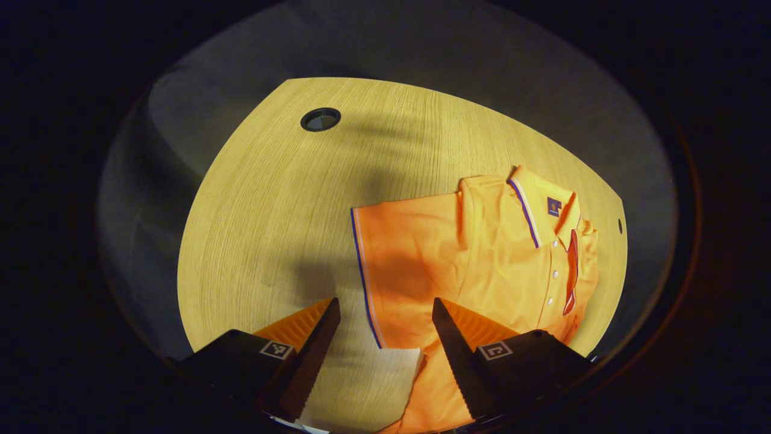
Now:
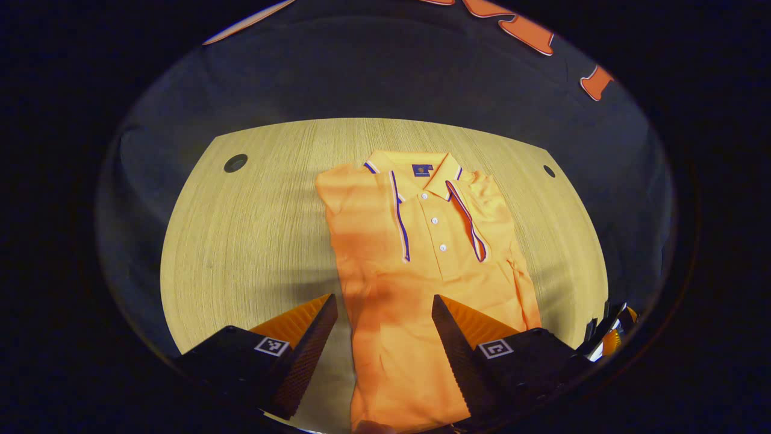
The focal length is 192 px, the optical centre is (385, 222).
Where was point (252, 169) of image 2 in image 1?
[348, 135]
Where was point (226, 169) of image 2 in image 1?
[304, 123]
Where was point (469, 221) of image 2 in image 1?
[574, 277]
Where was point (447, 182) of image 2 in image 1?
[572, 231]
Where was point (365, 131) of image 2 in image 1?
[501, 130]
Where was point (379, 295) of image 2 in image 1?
hidden
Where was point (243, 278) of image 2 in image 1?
hidden
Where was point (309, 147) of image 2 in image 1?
[438, 129]
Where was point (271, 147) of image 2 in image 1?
[378, 110]
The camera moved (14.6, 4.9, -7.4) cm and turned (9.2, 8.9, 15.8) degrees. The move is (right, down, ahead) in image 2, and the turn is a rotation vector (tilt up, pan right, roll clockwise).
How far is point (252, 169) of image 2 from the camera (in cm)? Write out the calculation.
Same point in image 1: (348, 135)
Lens distortion: too large to triangulate
Depth ≈ 28.7 cm
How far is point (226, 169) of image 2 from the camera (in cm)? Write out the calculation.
Same point in image 1: (304, 123)
Lens distortion: too large to triangulate
Depth ≈ 28.0 cm
